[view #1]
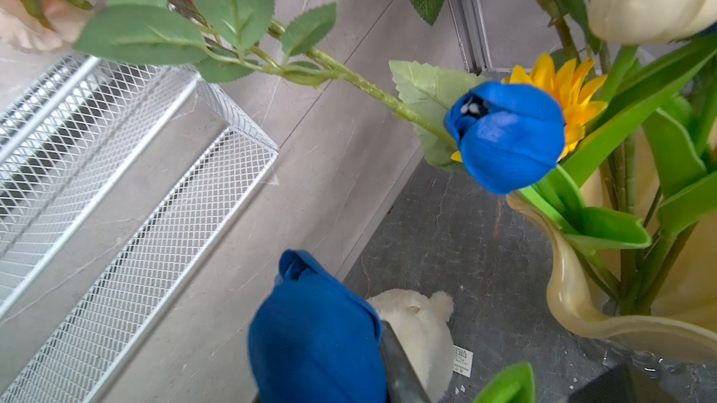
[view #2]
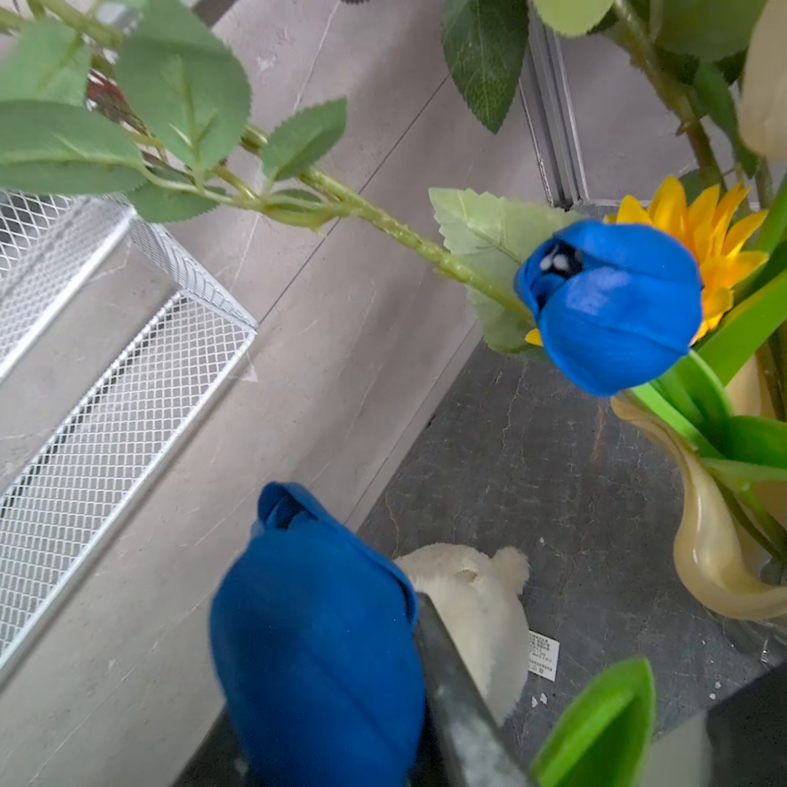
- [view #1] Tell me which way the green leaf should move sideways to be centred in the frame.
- right
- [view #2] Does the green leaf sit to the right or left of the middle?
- left
